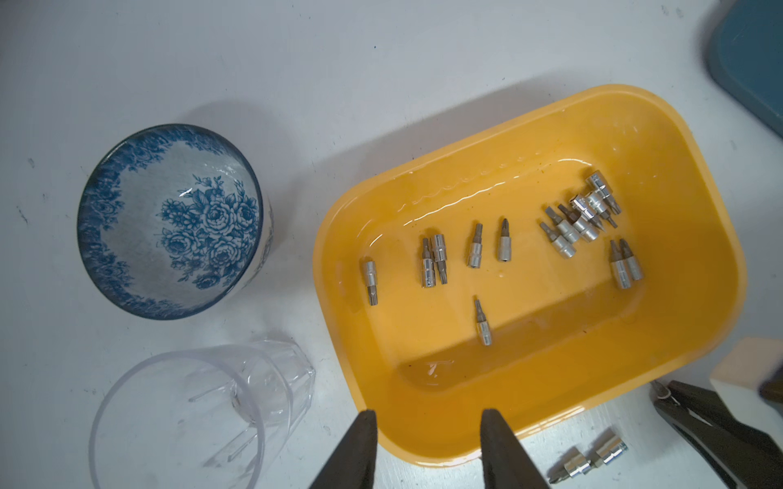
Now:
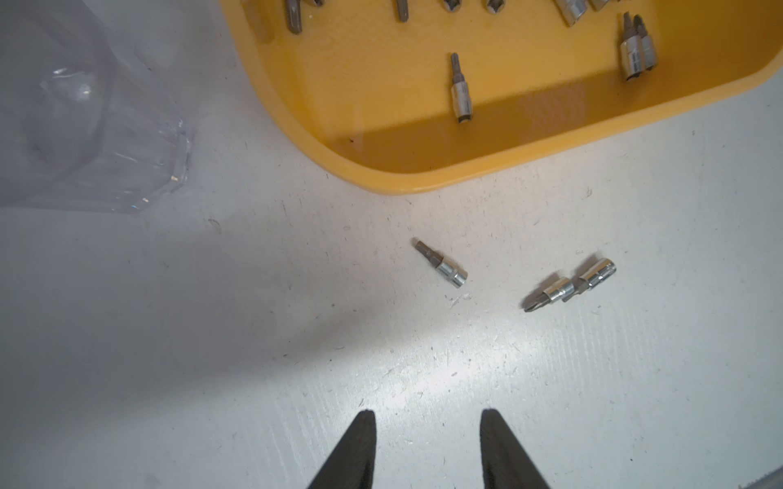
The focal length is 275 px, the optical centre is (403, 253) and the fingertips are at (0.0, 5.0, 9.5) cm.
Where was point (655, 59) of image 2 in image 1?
[640, 274]
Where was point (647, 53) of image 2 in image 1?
[633, 270]
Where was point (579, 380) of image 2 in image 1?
out of view
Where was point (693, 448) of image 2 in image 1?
out of view
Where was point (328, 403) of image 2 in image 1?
out of view
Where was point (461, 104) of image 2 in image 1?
[484, 338]
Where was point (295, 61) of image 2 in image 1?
[371, 319]
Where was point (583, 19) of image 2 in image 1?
[578, 251]
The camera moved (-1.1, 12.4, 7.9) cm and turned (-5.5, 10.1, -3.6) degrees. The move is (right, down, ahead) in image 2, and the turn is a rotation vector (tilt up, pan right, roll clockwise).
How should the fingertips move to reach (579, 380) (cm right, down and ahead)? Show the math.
Match in image 1: out of view, so can't triangulate
Depth ~ 18.7 cm
Right of the camera ~ 11.9 cm
Down from the camera ~ 8.1 cm
From the fingertips = (right, down, depth) - fingertips = (11.9, 8.1, 18.7) - (0.0, 5.0, 9.5) = (11.9, 3.1, 9.2) cm
If I closed now, would that point be between the fingertips? no
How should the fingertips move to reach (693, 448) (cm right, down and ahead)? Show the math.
Match in image 1: out of view, so can't triangulate
Depth ~ 20.5 cm
Right of the camera ~ 21.8 cm
Down from the camera ~ 13.7 cm
From the fingertips = (right, down, depth) - fingertips = (21.8, 13.7, 20.5) - (0.0, 5.0, 9.5) = (21.8, 8.7, 11.0) cm
If I closed now, would that point be between the fingertips? no
